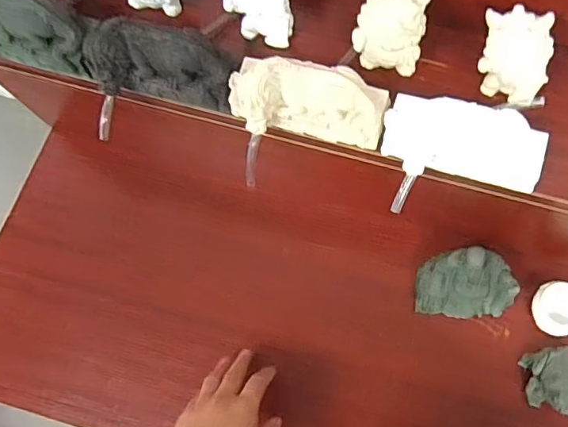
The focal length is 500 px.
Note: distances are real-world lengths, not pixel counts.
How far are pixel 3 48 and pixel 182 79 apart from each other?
8.53 inches

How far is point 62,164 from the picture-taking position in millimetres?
834

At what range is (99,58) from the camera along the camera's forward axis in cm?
58.1

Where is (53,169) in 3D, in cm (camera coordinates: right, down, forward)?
(-34.4, -6.3, 83.4)

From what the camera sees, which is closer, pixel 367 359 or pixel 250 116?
pixel 250 116

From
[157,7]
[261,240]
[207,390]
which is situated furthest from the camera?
[261,240]

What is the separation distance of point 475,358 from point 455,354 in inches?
1.06

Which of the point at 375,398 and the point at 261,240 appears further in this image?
the point at 261,240

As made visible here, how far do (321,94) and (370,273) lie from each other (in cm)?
28.8

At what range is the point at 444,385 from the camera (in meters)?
0.632

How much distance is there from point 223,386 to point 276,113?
1.049 feet

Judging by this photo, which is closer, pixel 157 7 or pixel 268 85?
pixel 268 85

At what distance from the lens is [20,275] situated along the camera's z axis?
782mm

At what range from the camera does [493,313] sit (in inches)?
25.38

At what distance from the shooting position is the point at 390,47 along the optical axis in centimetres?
54.5

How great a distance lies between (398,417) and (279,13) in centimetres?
52.5

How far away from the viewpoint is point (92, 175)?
826 mm

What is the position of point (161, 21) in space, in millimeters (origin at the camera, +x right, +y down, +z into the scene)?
(-147, -236, 677)

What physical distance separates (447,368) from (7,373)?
2.043 feet

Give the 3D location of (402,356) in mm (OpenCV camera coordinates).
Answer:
(165, 198, 661)

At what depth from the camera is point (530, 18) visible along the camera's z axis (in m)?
0.491

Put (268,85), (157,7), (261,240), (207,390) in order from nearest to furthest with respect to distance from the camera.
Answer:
(268,85) < (207,390) < (157,7) < (261,240)

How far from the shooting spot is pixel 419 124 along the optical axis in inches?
20.29
